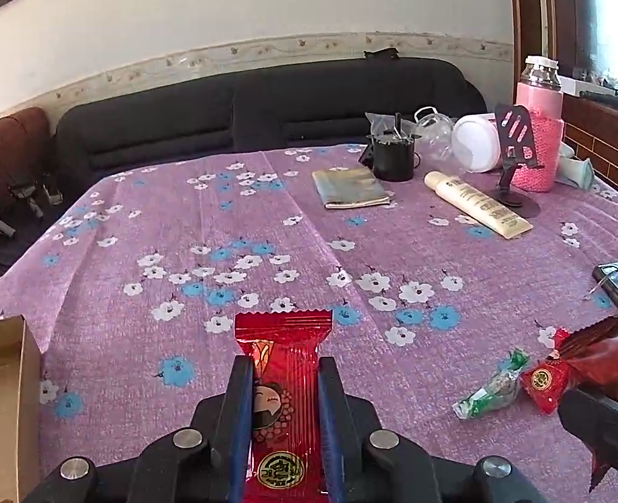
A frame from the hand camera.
1. What's the distance from my viewpoint to the spot at pixel <497, 312>?
A. 0.569m B. 0.261m
B
2. How far away does the spot at pixel <35, 156> sit from the point where this was shot?
A. 1.281m B. 0.859m
A
3. Which of these two is further from the camera: the spot at pixel <409, 243>, the spot at pixel <550, 391>?
A. the spot at pixel <409, 243> B. the spot at pixel <550, 391>
A
4. Does the camera see the spot at pixel <448, 384> from a shorter distance than the spot at pixel <59, 108>?
A. Yes B. No
A
5. Is the separation between the spot at pixel <424, 64> and the camera under 3m?
A. Yes B. No
A
6. The spot at pixel <497, 312> from the spot at pixel <59, 108>, distance?
A. 1.920m B. 1.283m
A
